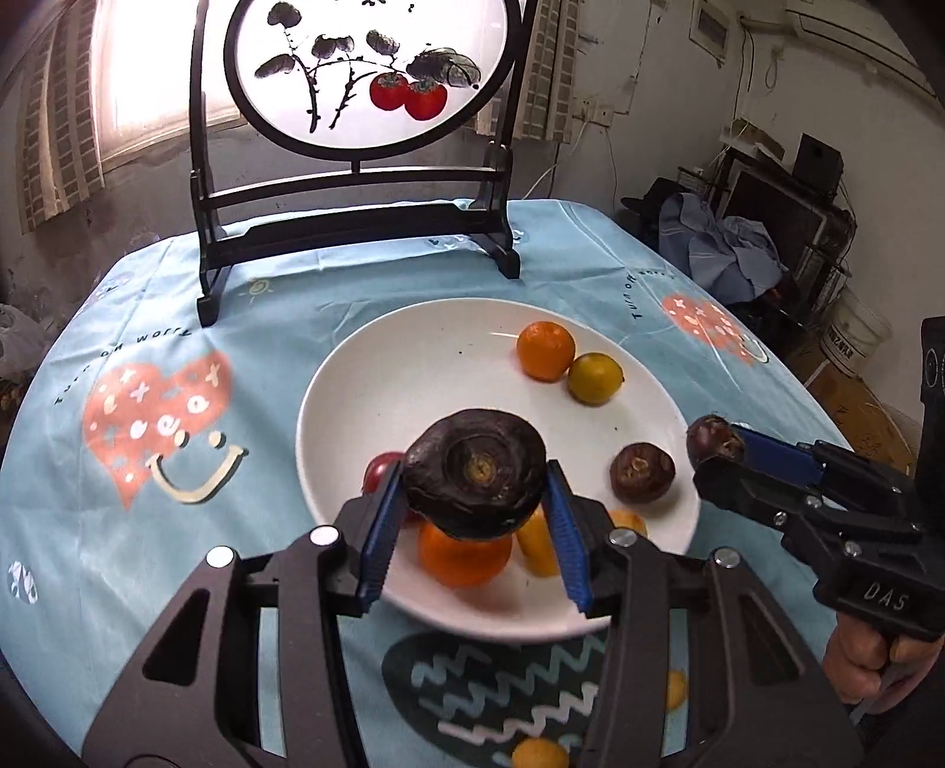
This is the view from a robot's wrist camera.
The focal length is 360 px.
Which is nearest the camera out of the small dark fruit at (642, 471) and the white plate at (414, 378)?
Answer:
the small dark fruit
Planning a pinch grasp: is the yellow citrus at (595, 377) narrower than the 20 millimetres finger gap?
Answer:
nope
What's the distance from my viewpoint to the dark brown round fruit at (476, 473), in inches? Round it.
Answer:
4 inches
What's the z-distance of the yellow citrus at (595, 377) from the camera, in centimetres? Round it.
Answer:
25 centimetres
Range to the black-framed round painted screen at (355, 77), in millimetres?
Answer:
256 millimetres
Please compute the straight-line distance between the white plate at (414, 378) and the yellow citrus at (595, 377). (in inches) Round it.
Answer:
5 inches
